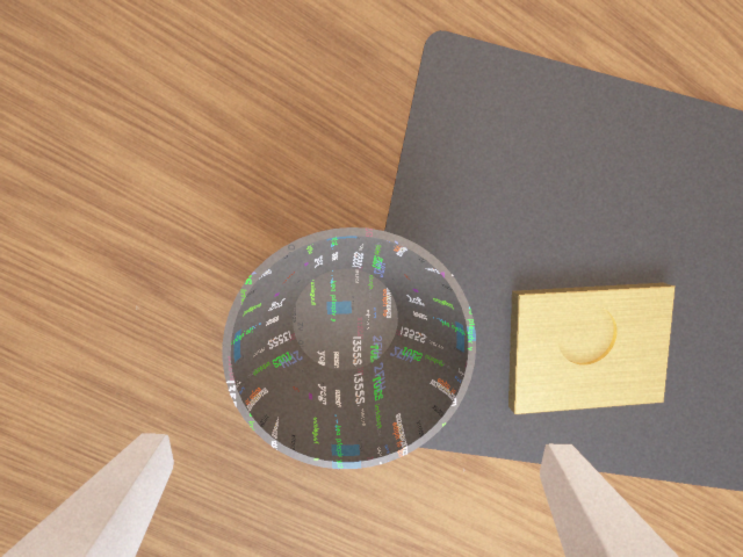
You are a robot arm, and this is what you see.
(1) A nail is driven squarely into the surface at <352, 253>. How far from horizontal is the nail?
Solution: Roughly 29 deg.
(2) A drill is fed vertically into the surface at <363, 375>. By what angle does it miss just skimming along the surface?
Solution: Roughly 33 deg.
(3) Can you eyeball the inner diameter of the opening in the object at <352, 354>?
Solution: Roughly 10 cm.
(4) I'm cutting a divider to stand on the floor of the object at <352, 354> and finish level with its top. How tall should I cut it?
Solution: Roughly 5 cm.
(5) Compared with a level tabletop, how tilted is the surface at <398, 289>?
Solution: Roughly 58 deg.
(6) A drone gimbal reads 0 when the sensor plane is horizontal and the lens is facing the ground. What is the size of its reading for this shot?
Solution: Roughly 13 deg.
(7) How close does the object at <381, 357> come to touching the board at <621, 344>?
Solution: Roughly 5 cm.
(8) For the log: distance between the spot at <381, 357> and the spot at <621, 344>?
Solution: Roughly 14 cm.
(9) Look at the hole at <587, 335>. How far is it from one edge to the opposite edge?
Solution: Roughly 3 cm.
